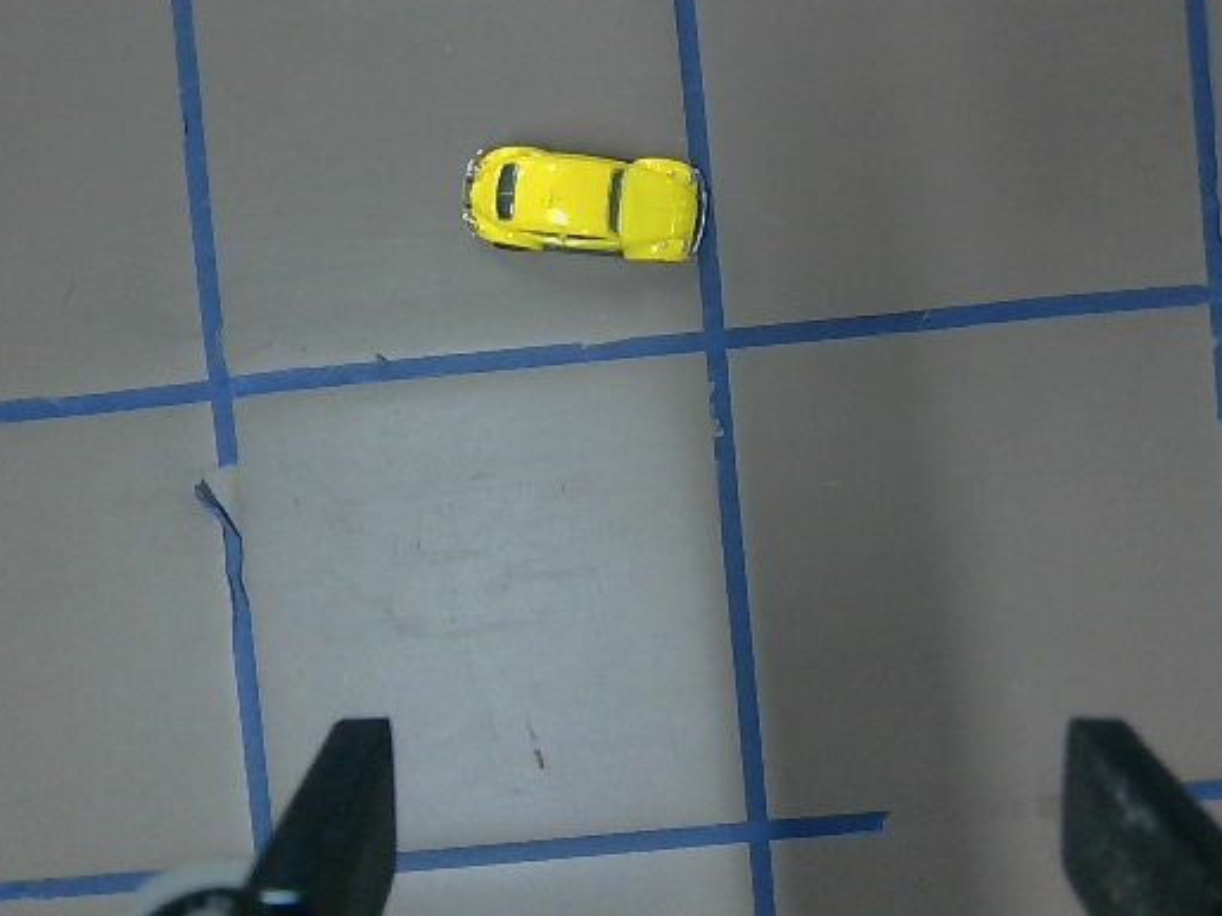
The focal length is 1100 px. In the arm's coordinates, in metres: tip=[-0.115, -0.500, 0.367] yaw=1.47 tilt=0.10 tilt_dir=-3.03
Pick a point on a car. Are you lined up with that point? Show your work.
Car: at (530, 198)
Going straight down, the gripper lands at: (679, 462)
Offset right in the image ≈ -0.066 m
Offset up in the image ≈ 0.124 m
Image right, in the arm's axes = (cos(yaw), sin(yaw)) = (cos(1.47), sin(1.47)) = (0.101, 0.995)
Image up, in the arm's axes = (-sin(yaw), cos(yaw)) = (-0.995, 0.101)
Move = offset right · image right + offset up · image up = -0.066 · (0.101, 0.995) + 0.124 · (-0.995, 0.101) = (-0.130, -0.053) m
Target = tip + move = (-0.115, -0.500) + (-0.130, -0.053) = (-0.245, -0.553) m
Distance to move = √((-0.130)² + (-0.053)²) = 0.140 m
Lined up (within 0.02 m)? 0.140 ≥ 0.02, so no
